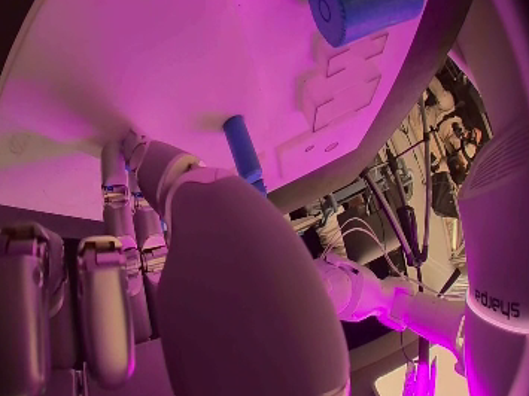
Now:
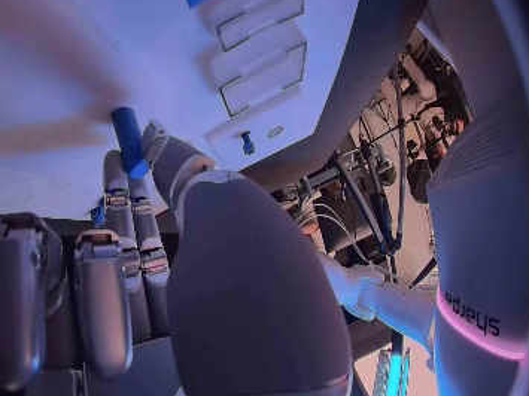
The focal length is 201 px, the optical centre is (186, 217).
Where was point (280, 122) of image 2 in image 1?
[338, 138]
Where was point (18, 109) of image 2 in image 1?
[135, 95]
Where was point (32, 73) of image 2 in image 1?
[166, 59]
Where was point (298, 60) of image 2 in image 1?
[372, 89]
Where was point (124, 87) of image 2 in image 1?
[238, 94]
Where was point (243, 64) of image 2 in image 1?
[336, 89]
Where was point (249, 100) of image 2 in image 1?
[328, 118]
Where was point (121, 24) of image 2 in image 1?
[260, 37]
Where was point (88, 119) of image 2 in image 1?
[195, 120]
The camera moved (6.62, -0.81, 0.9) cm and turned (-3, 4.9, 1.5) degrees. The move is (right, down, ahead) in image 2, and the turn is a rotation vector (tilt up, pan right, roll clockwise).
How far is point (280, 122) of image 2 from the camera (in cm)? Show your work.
Same point in image 1: (338, 138)
Lens distortion: too large to triangulate
Estimated depth ~ 22.6 cm
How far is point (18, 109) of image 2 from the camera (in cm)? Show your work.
Same point in image 1: (135, 95)
Lens distortion: too large to triangulate
Estimated depth ~ 9.6 cm
